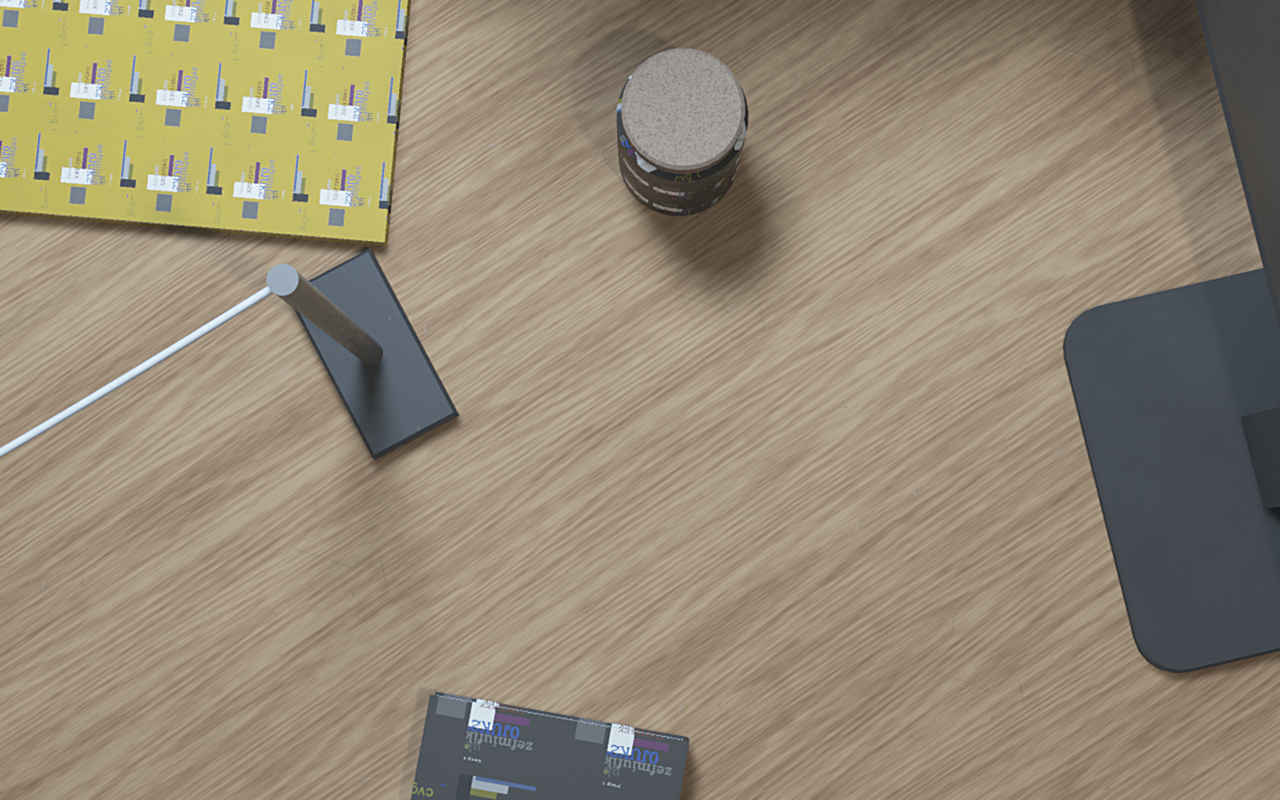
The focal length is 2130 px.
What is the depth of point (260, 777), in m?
1.237
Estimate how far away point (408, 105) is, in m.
1.270
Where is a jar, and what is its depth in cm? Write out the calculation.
Position in the image: (681, 131)
Endpoints: (617, 132), (746, 132)
Apparent size = 746 - 617 = 129 px
True size ≈ 6.9 cm
Depth = focal length · true size / apparent size = 2130 · 6.9 / 129 = 113.9 cm
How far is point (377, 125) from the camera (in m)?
1.253
